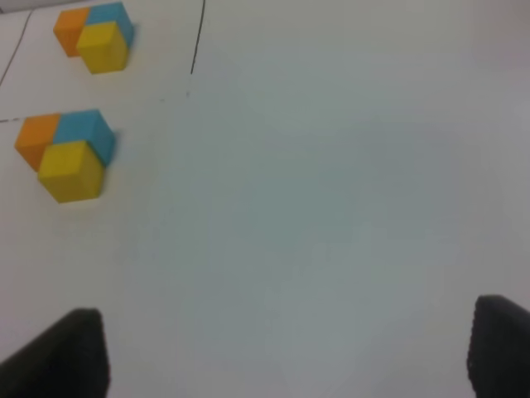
1. What lateral offset separates the yellow block at pixel <71, 170> from the gripper's fingertips?
0.171 m left
2. If the hand keeps moving straight where it points, how far until the fingertips are level with the yellow block at pixel <71, 170>?
0.317 m
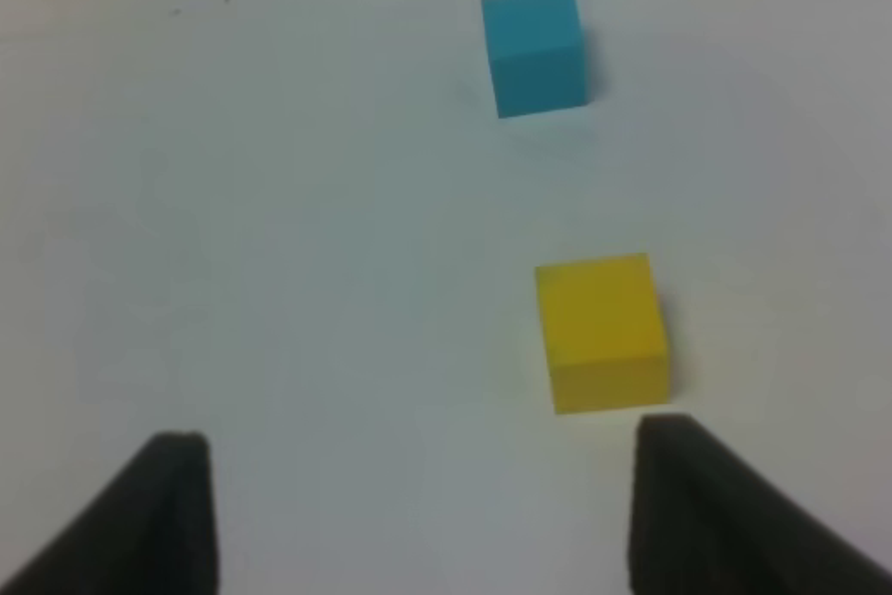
3. What lateral offset separates the sky-blue cube at pixel <533, 47> from the gripper's fingertips?
0.064 m right
4. If the hand keeps moving straight where it points, how far until the fingertips are level with the yellow cube at pixel <602, 332>?
0.213 m
